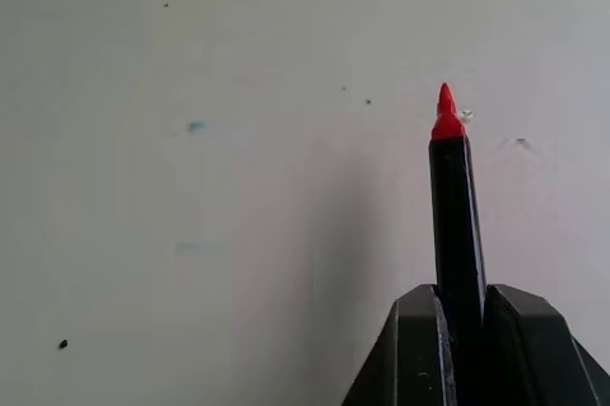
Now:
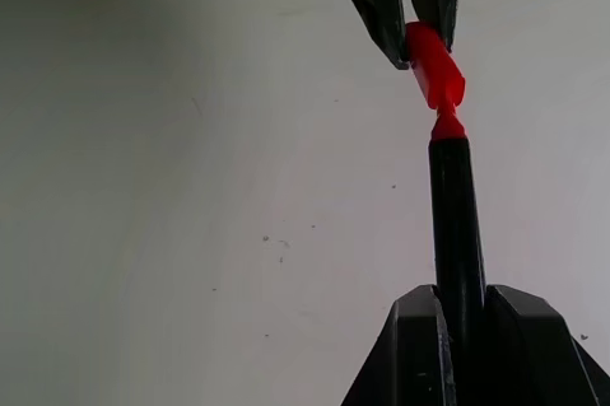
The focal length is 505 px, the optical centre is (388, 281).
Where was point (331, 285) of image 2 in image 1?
[109, 124]
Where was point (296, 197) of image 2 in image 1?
[42, 36]
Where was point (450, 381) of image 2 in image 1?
on the gripper
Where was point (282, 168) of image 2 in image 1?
[15, 7]
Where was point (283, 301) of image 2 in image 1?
[36, 150]
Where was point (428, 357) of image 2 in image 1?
on the gripper
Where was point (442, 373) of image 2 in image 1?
on the gripper
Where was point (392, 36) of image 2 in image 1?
out of view
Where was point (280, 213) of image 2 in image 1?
[20, 55]
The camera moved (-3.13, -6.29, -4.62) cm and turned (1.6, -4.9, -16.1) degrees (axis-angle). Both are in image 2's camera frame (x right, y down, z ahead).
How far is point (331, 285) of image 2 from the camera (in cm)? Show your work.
In image 1: (109, 124)
Lens distortion: small
With the camera's turn undone = (109, 124) rotated by (-1.6, 4.9, 16.1) degrees = (214, 83)
Disparity in y = 83 − 285 = -202 px
Pixels from centre = 83 − 281 = -198 px
Depth = (focal length × move down − pixels from centre × move ahead) / disparity = (505 × (-6.29) − (-198) × (-4.62)) / (-202) = (-3176.45 − 914.76) / (-202) = -4091.21 / (-202) = 20.3 cm
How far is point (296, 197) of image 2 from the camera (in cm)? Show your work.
In image 1: (42, 36)
Lens distortion: too large to triangulate
Estimated depth ≈ 21.3 cm
